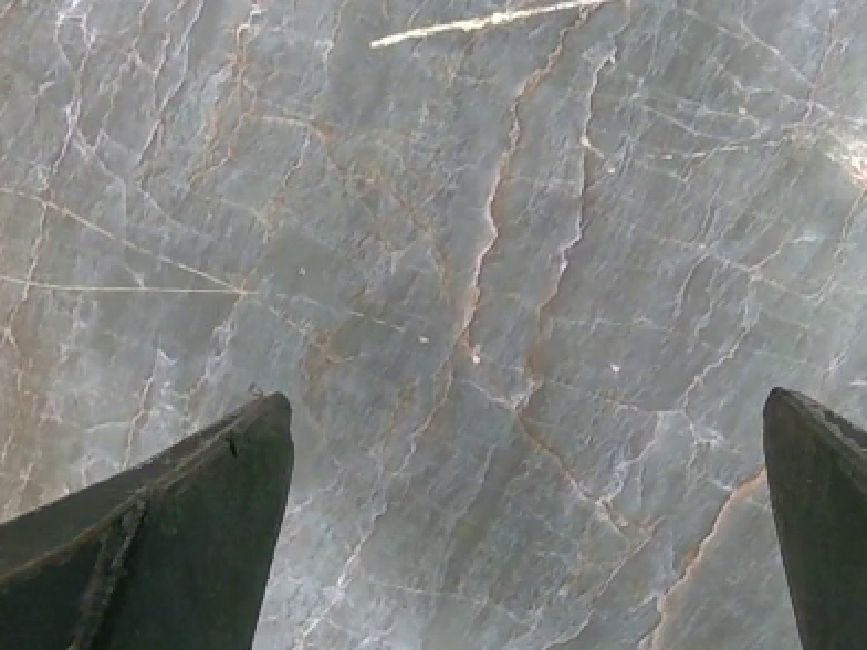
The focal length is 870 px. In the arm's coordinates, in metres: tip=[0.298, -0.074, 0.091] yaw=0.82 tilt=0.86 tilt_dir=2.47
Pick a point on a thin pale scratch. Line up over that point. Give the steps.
Thin pale scratch: at (492, 21)
Going straight down, the gripper lands at: (555, 375)
Offset right in the image ≈ -0.016 m
Offset up in the image ≈ 0.093 m
Image right, in the arm's axes = (cos(yaw), sin(yaw)) = (cos(0.82), sin(0.82)) = (0.682, 0.731)
Image up, in the arm's axes = (-sin(yaw), cos(yaw)) = (-0.731, 0.682)
Move = offset right · image right + offset up · image up = -0.016 · (0.682, 0.731) + 0.093 · (-0.731, 0.682) = (-0.079, 0.052) m
Goal = tip + move = (0.298, -0.074) + (-0.079, 0.052) = (0.219, -0.022) m
Distance to move = √((-0.079)² + 0.052²) = 0.095 m
Lined up before moving (within 0.02 m)? 0.095 ≥ 0.02, so no
